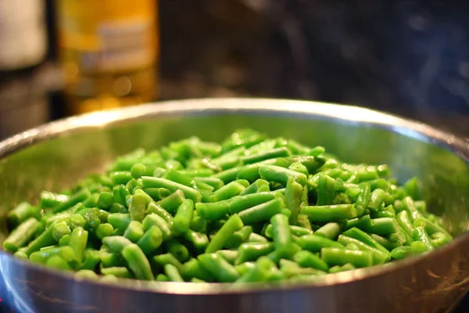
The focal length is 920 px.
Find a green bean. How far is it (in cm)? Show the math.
Pixel: (171, 187)
Edge pixels: (141, 178), (201, 196)
Size in the image = sqrt((201 - 141)**2 + (196 - 178)**2) = 63 px
True size ~ 3.6 cm
Distance = focal length * true size / size in the image = 920 * 3.6 / 63 = 52.6 cm
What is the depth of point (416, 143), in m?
0.638
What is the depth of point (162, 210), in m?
0.514
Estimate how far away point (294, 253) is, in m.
0.484
